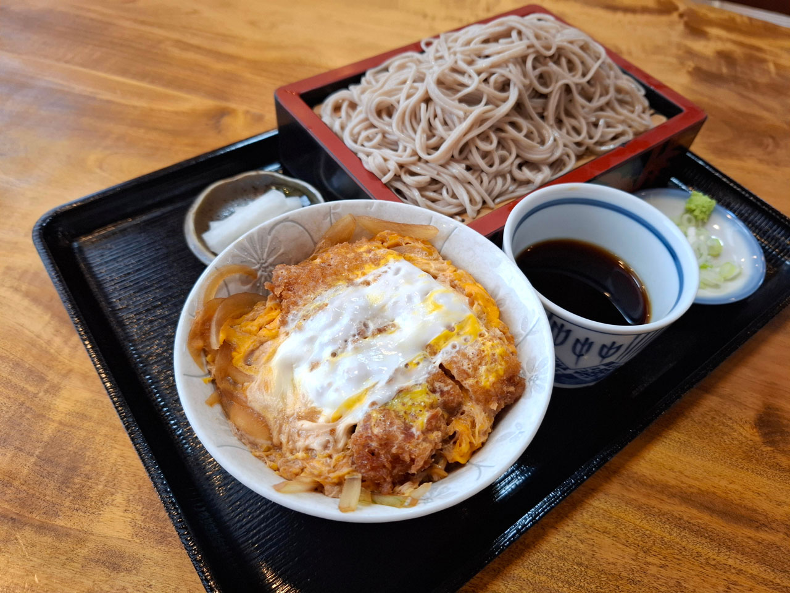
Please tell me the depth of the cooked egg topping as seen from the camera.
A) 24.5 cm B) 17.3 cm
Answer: A) 24.5 cm
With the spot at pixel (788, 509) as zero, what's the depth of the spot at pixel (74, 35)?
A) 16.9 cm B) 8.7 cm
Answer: A) 16.9 cm
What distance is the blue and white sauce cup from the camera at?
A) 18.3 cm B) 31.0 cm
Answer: B) 31.0 cm
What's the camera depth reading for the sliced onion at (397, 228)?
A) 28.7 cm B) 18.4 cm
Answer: A) 28.7 cm
